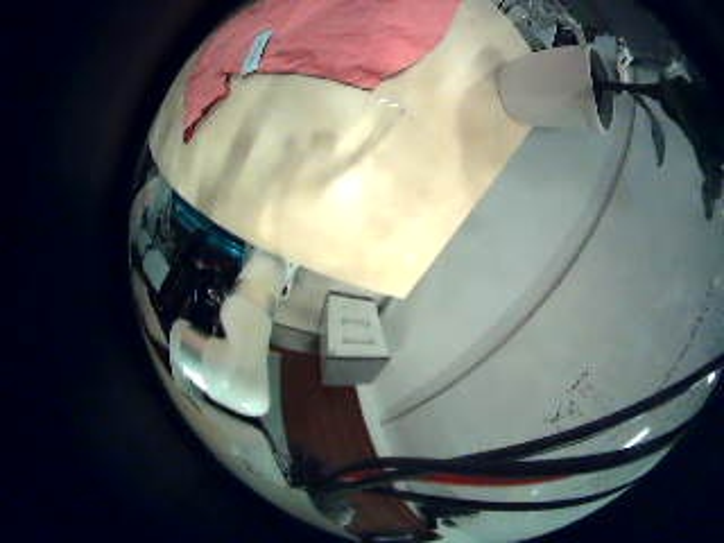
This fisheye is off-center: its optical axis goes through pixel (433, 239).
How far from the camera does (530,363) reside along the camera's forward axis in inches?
19.58

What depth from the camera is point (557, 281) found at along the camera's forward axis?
56.7cm

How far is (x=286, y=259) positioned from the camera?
27.1 cm

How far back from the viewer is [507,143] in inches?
14.27

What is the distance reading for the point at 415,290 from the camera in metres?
1.08

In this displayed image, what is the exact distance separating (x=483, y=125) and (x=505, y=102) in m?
0.08

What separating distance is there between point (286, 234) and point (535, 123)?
560mm

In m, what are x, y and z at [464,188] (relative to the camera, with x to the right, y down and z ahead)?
(0.069, -0.114, 0.373)

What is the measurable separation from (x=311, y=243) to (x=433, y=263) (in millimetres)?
819

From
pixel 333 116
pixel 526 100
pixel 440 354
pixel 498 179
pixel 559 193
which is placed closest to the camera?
pixel 333 116

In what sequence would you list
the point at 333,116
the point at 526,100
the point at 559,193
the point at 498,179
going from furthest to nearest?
the point at 498,179 > the point at 559,193 > the point at 526,100 > the point at 333,116

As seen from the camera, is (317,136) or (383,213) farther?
(383,213)

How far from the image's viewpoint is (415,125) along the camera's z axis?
26.7cm

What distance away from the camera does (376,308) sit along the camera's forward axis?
119.4 centimetres

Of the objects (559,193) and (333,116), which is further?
(559,193)

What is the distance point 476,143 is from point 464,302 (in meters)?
0.71

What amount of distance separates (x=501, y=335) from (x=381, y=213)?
0.68 m

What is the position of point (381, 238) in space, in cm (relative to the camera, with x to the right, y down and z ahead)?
(-11.1, -0.1, 34.4)

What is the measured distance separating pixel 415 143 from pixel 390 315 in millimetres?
1184

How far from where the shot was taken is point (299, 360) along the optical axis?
0.92 m

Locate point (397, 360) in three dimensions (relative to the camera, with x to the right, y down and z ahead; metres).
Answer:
(-0.246, 0.804, 0.956)

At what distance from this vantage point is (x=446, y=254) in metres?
1.01

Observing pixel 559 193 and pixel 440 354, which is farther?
pixel 440 354
